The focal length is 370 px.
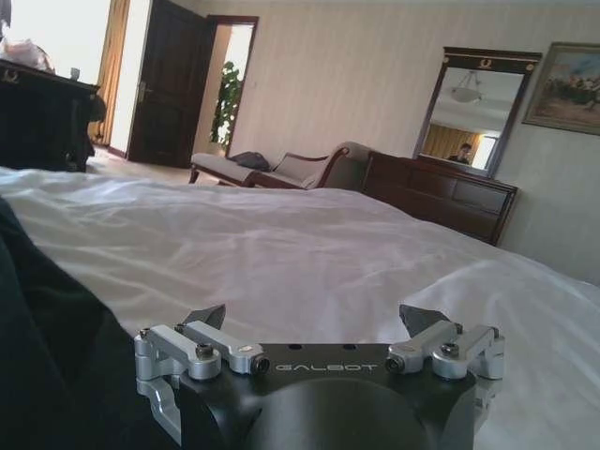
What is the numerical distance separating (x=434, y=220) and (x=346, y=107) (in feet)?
5.209

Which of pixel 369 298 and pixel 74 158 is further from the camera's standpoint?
pixel 74 158

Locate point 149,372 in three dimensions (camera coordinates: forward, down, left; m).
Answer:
(0.154, 0.061, 0.062)

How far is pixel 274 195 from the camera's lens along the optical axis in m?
1.081

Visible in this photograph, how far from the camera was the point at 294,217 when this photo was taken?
0.803 metres

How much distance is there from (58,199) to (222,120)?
4913 millimetres

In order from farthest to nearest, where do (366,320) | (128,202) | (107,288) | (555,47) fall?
1. (555,47)
2. (128,202)
3. (366,320)
4. (107,288)

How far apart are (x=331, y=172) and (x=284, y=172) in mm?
1058

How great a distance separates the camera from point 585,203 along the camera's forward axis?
8.786 feet

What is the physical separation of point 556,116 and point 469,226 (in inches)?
42.52

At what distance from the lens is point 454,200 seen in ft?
9.027

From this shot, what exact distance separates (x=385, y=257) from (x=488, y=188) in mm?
2308

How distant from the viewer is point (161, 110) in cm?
469.7

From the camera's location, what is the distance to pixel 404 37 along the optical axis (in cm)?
337.8

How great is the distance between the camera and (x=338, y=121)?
149.26 inches

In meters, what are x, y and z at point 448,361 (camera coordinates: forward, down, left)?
(0.123, 0.045, -0.051)

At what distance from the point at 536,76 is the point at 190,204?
125.03 inches

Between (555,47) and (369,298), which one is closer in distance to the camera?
(369,298)

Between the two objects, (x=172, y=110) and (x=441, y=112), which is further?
(x=172, y=110)

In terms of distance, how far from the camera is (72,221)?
0.473m

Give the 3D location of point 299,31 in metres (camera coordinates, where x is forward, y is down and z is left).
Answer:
(4.016, -2.171, -0.037)

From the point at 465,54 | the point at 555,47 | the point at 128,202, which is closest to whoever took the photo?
the point at 128,202

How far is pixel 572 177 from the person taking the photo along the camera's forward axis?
271.5cm
